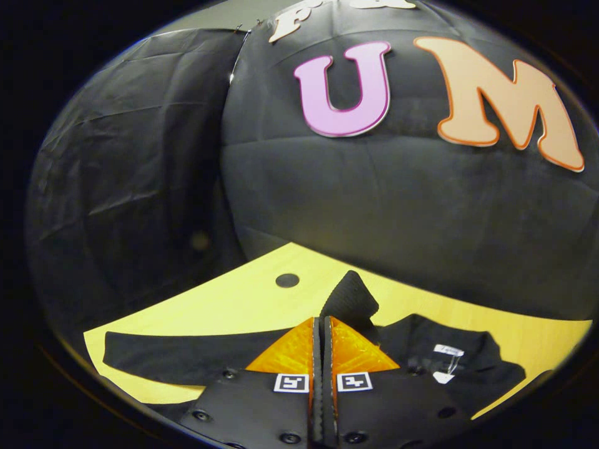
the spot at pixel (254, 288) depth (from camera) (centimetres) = 39.7
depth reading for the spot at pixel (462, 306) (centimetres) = 27.0
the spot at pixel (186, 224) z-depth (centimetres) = 75.5
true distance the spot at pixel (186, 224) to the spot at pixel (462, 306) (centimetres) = 92.9
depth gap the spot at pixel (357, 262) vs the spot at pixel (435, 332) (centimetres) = 28.2
